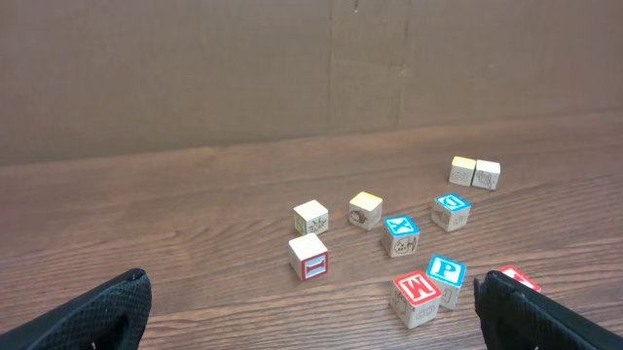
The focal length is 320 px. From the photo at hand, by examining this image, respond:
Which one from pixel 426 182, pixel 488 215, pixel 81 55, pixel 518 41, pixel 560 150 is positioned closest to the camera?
pixel 488 215

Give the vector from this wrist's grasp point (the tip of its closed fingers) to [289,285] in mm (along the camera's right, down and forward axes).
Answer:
(-21, 74, 214)

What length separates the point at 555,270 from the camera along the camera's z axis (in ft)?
1.040

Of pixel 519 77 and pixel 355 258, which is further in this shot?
pixel 519 77

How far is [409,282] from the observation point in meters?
0.272

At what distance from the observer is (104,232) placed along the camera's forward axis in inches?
15.07

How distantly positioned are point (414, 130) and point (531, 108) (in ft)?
0.944

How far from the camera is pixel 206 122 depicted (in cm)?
58.7

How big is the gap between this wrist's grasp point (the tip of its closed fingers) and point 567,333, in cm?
6.1

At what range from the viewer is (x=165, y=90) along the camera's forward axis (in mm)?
551

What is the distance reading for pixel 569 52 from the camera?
2.117ft

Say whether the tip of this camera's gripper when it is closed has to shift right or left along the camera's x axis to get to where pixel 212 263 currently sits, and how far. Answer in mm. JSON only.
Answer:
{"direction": "left", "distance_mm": 105}

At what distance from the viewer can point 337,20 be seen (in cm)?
54.3

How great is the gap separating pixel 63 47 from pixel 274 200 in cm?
42.2

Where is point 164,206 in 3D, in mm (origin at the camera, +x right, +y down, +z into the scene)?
(-202, 42, 430)

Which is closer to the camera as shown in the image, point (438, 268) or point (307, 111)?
point (438, 268)

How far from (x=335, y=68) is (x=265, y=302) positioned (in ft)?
1.425

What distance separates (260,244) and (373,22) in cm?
43.1

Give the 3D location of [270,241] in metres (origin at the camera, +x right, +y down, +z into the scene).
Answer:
(-0.049, 0.076, 0.364)

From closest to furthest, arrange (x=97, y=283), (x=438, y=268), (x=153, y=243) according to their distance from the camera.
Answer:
(x=438, y=268)
(x=97, y=283)
(x=153, y=243)

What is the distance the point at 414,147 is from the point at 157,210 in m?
0.434

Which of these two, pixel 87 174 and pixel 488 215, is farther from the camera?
pixel 87 174

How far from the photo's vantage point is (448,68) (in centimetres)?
61.6

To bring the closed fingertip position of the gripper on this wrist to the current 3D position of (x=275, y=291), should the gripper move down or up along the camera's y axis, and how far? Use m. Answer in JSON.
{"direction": "down", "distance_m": 0.077}

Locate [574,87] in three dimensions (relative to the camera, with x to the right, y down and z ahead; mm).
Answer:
(574, -194, 685)

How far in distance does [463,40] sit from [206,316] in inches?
24.63

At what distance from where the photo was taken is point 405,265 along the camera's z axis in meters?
0.328
